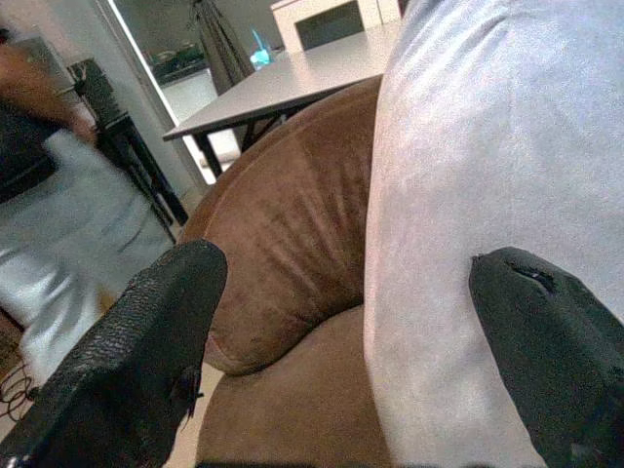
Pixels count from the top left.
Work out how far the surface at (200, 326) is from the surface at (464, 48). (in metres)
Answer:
about 0.135 metres
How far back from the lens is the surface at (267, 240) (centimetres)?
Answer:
about 68.7 centimetres
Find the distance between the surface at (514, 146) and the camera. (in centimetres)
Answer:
about 11.8 centimetres
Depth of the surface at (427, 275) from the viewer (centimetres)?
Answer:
about 12.6 centimetres
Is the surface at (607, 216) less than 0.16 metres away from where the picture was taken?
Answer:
yes
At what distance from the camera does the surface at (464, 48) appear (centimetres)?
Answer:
about 14.7 centimetres
